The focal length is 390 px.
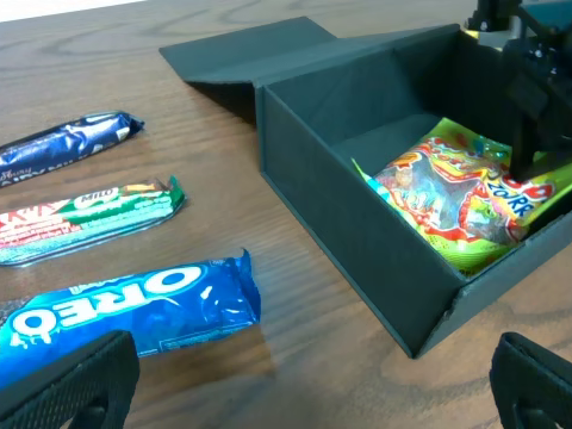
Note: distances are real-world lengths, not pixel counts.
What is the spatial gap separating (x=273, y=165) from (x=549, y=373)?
0.772 ft

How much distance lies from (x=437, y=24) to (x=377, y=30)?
0.309 ft

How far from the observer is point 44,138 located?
0.301 m

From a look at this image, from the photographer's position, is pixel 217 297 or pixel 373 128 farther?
pixel 373 128

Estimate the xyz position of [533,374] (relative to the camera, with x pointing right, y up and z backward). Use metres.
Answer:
(0.050, -0.032, -0.074)

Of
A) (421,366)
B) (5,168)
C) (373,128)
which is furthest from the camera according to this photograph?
(373,128)

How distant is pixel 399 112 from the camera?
35.0 cm

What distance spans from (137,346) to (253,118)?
0.765 ft

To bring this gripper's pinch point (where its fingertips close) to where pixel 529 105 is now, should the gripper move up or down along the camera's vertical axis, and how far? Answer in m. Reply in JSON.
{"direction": "up", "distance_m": 0.098}

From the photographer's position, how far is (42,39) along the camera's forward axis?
460 mm

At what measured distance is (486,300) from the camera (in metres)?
0.221

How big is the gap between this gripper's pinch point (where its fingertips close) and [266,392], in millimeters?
127

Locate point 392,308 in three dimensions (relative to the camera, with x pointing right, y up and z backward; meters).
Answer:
(0.060, -0.053, -0.215)

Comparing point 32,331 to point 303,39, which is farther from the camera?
point 303,39

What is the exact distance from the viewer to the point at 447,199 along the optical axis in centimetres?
25.3

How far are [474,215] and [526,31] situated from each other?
0.419 ft

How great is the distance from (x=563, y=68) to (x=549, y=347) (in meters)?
0.163

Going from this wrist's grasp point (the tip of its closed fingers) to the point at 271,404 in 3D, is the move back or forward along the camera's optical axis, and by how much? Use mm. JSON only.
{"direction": "forward", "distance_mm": 107}

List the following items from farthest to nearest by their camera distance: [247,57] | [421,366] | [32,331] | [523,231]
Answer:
1. [247,57]
2. [523,231]
3. [421,366]
4. [32,331]

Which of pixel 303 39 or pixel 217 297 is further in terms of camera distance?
pixel 303 39

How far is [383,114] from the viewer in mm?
341

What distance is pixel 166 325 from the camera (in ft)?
0.650

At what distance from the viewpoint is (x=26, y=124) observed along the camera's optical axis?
13.99 inches

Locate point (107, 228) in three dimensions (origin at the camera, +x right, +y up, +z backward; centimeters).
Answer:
(-11.7, -0.9, -26.4)

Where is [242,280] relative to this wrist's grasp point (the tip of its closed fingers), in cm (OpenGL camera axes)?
(-2.9, -0.2, -11.9)

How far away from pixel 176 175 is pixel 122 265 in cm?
8.7

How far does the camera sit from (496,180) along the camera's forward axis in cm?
27.5
